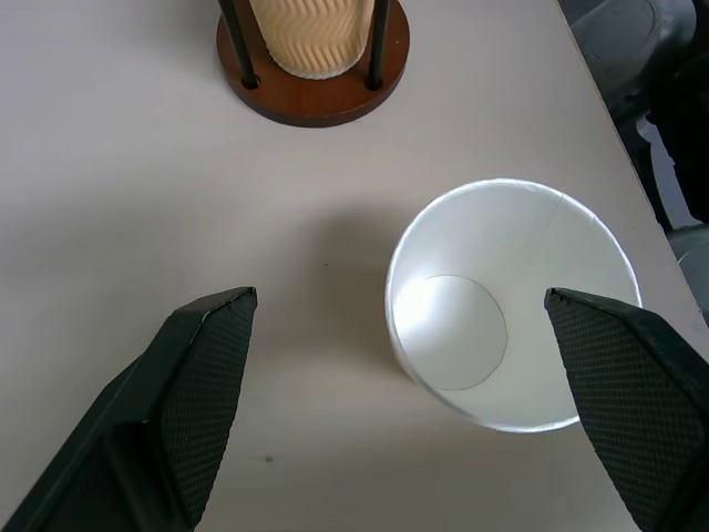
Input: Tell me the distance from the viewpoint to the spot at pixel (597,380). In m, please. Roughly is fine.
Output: 0.08 m
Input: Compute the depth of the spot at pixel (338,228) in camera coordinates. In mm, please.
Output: 222 mm
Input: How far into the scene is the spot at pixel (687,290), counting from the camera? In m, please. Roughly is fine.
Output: 0.22 m
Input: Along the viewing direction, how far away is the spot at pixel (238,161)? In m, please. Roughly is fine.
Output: 0.23 m
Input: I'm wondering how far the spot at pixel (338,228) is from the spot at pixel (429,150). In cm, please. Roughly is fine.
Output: 7 cm
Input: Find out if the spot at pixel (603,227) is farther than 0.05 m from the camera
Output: yes
